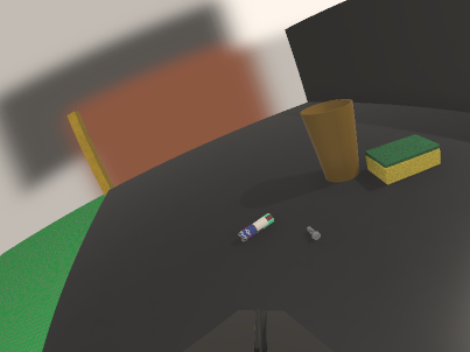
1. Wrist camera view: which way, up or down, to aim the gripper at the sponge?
Up
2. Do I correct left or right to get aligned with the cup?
Right
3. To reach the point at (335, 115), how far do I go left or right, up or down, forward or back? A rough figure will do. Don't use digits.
Right by ten centimetres, up by twelve centimetres, forward by twenty-seven centimetres
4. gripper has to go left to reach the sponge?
No
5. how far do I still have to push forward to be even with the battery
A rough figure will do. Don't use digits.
Twenty-six centimetres
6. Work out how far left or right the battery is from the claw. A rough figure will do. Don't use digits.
Left by one centimetre
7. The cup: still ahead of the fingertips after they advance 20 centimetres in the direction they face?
Yes
